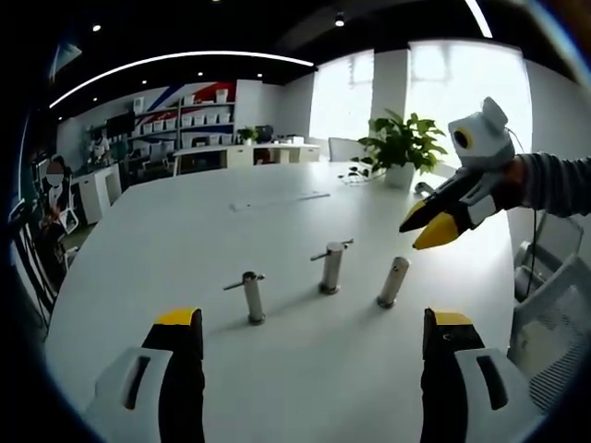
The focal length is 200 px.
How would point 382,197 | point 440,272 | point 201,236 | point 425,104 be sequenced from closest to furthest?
point 440,272
point 201,236
point 382,197
point 425,104

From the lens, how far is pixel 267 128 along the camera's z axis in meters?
3.402

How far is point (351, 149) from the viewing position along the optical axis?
1735 mm

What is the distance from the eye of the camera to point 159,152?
3.410 m

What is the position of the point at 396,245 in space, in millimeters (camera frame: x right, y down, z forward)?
(170, 39, 352)

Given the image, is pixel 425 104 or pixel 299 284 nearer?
pixel 299 284

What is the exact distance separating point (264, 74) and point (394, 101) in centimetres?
404.5

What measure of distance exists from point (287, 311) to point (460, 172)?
0.896 feet

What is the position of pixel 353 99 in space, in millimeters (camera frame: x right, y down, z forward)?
(821, -2334, 3000)

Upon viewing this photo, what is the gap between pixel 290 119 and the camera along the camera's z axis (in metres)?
4.735

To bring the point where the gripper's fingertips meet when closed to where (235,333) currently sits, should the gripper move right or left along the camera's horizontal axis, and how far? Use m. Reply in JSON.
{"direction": "left", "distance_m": 0.079}

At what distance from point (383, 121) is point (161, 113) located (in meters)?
5.297

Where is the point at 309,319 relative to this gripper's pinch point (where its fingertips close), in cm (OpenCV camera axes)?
(-0.2, 4.3, 8.1)

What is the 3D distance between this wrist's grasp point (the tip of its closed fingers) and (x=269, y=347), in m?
0.085

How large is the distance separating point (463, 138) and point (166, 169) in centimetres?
469.5

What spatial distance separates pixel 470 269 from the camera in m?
0.279

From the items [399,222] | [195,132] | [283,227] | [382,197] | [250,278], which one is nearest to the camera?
[250,278]

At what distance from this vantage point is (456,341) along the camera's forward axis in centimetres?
5.8

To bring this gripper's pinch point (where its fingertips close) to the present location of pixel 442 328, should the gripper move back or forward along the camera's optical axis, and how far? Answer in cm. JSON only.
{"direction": "back", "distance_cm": 4.6}

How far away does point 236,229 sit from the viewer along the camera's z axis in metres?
0.365

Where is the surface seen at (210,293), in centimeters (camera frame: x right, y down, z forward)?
(-12.3, 8.5, 21.2)

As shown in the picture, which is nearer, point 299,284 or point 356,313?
point 356,313

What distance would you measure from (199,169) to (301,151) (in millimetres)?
2619

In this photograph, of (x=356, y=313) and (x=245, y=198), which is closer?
(x=356, y=313)

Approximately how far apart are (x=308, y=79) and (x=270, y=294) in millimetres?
5130

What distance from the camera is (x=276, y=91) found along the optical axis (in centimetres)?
464.0

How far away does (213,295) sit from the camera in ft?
0.688
